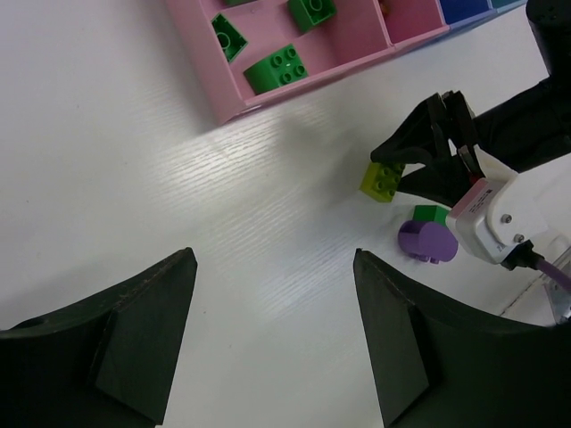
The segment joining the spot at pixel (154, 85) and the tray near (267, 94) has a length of 10.2 centimetres.
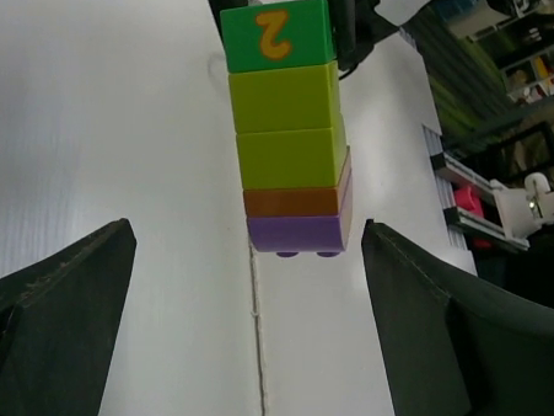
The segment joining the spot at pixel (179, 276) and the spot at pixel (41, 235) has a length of 11.3 centimetres.
